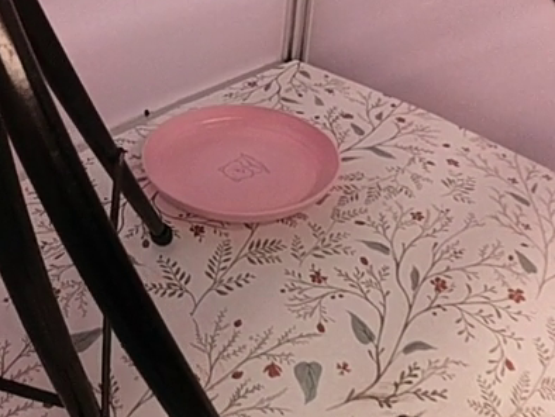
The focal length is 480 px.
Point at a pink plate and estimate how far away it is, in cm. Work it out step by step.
Pixel: (230, 164)
Edges: (144, 164), (338, 164)
Apparent size = 338 - 144 = 194 px
Actual size: about 19.5 cm
Distance from the camera = focal length * actual size / apparent size = 480 * 19.5 / 194 = 48.2 cm
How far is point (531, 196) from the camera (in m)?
0.495
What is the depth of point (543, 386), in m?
0.301
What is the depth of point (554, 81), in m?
0.535
